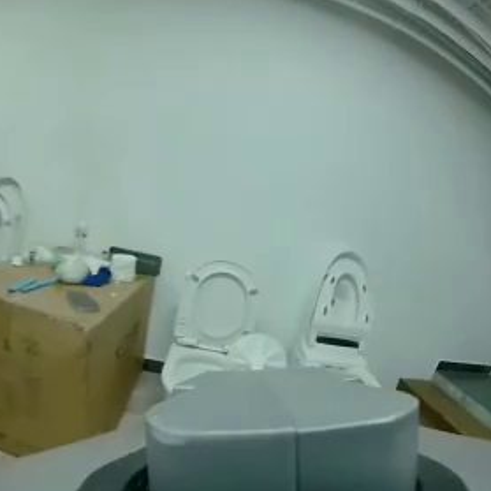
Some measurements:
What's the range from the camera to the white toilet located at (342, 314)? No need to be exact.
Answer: Approximately 1474 mm.
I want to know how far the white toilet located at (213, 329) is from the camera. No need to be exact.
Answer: Approximately 1200 mm.
